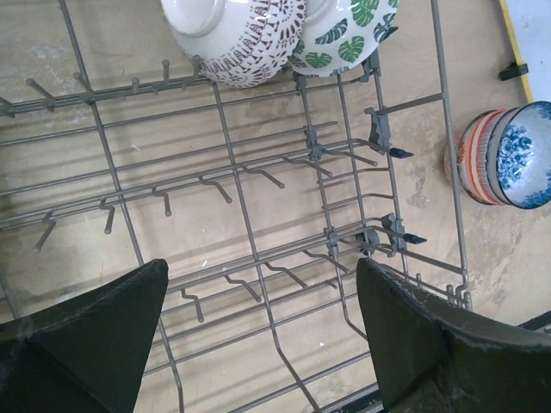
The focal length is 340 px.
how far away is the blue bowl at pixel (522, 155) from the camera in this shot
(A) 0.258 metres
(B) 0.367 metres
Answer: (B)
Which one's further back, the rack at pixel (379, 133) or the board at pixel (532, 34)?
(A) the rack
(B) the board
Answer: (B)
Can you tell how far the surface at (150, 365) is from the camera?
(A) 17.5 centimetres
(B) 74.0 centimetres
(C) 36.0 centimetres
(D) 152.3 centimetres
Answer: (C)
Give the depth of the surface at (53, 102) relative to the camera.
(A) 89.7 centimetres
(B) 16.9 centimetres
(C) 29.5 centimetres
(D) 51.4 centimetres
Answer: (C)
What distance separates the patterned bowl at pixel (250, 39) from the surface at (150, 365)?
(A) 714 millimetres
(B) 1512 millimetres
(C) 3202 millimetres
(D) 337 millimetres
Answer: (D)
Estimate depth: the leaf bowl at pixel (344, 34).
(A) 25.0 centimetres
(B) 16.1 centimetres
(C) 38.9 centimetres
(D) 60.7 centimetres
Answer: (A)
